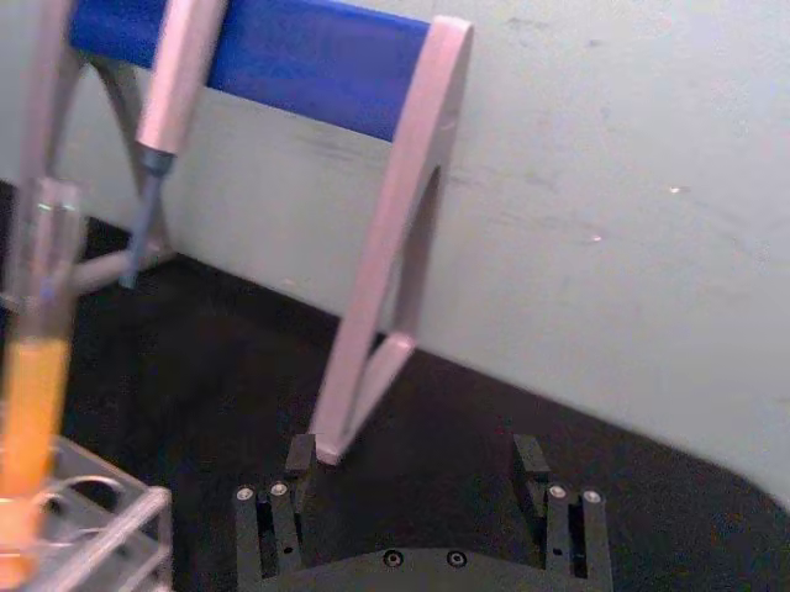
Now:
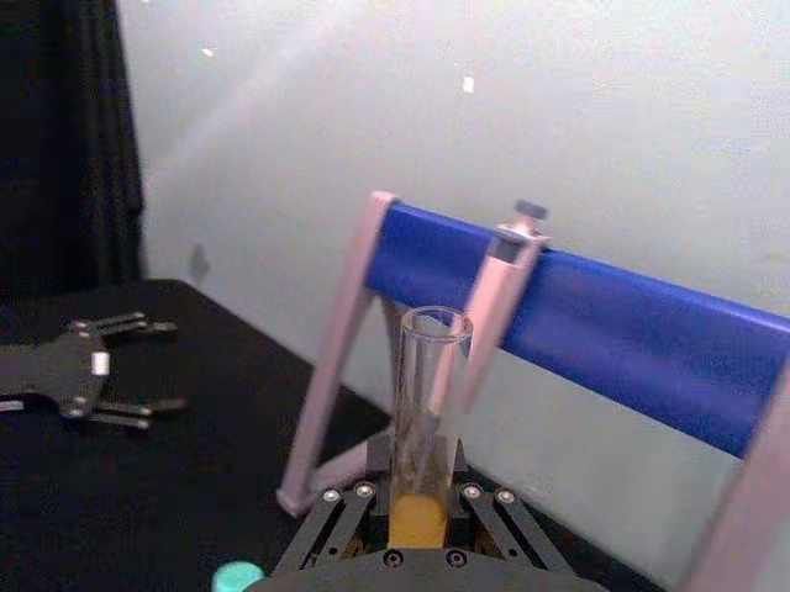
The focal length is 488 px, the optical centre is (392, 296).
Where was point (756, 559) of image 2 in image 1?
[402, 215]
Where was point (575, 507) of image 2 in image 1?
[322, 288]
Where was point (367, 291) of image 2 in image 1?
[73, 52]
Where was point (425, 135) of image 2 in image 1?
out of view
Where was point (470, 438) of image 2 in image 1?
[228, 245]
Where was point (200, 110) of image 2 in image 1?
out of view
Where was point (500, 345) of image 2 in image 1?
[205, 83]
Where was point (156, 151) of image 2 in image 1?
out of view
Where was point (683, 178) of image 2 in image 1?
out of view
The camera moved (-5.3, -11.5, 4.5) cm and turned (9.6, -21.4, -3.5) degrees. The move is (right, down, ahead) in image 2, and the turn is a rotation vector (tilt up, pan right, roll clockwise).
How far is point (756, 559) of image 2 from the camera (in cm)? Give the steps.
Match in image 1: (402, 215)
Lens distortion: small
Without the rotation = (402, 215) rotated by (-9.6, 21.4, 3.5) degrees = (597, 302)
Shift in y = 302 − 559 = -257 px
Pixels from centre = 302 − 296 = 6 px
Depth = (focal length × move down − pixels from centre × move ahead) ÷ shift = (488 × (-11.5) − 6 × 4.5) ÷ (-257) = (-5612 − 27) ÷ (-257) = -5639 ÷ (-257) = 21.9 cm
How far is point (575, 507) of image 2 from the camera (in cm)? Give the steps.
Match in image 1: (322, 288)
Lens distortion: small
Without the rotation = (322, 288) rotated by (-9.6, 21.4, 3.5) degrees = (505, 373)
Shift in y = 373 − 507 = -134 px
Pixels from centre = 373 − 296 = 77 px
Depth = (focal length × move down − pixels from centre × move ahead) ÷ shift = (488 × (-11.5) − 77 × 4.5) ÷ (-134) = (-5612 − 346.5) ÷ (-134) = -5958.5 ÷ (-134) = 44.5 cm
